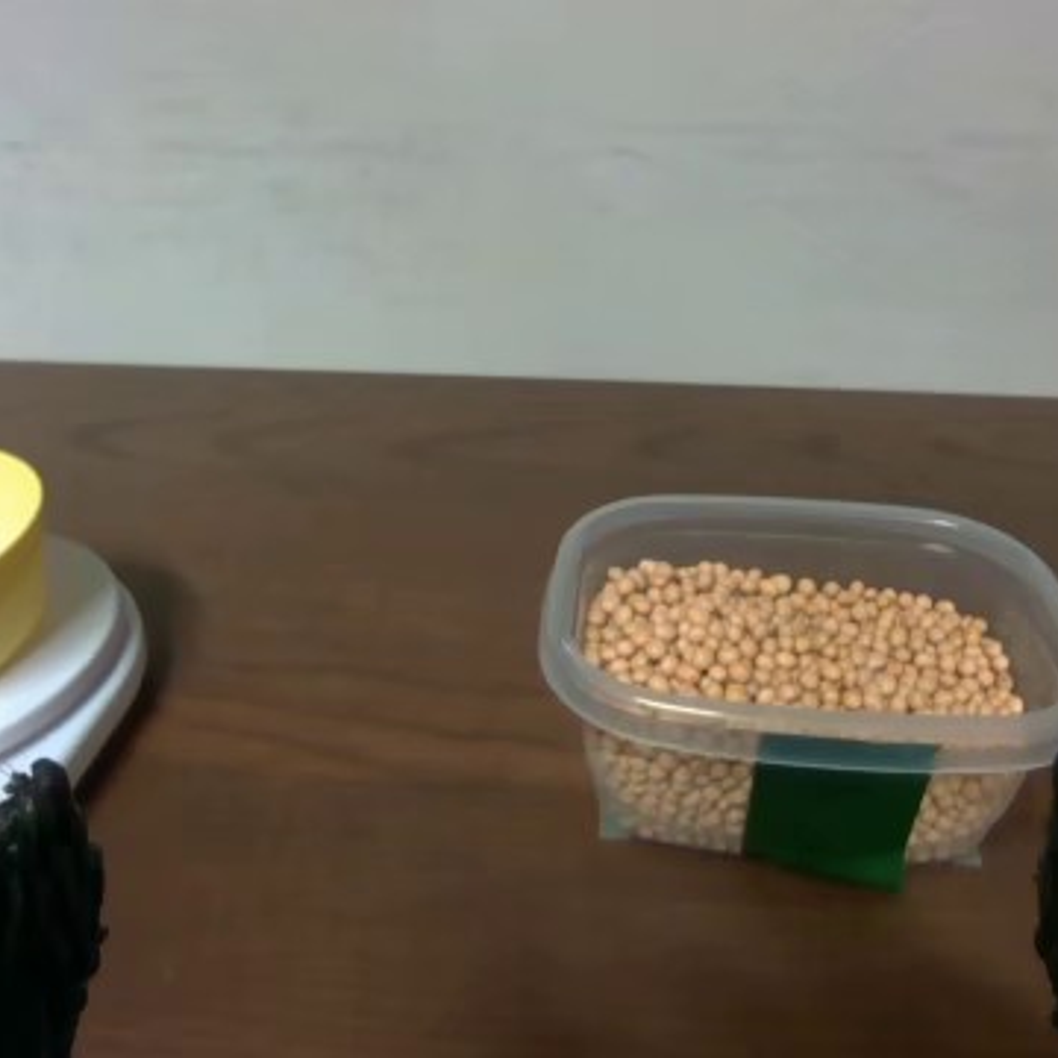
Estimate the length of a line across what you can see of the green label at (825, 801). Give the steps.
Actual size: about 4.5 cm
Opposite edges: (754, 786), (912, 820)
Apparent size = sqrt((912 - 754)^2 + (820 - 786)^2) = 162 px
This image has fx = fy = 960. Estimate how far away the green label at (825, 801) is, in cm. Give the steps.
Distance from the camera = focal length * actual size / apparent size = 960 * 4.5 / 162 = 26.7 cm
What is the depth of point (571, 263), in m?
0.573
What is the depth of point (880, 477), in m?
0.500
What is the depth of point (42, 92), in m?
0.551
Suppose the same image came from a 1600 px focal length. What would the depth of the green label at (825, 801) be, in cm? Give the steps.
Distance from the camera = focal length * actual size / apparent size = 1600 * 4.5 / 162 = 44.4 cm
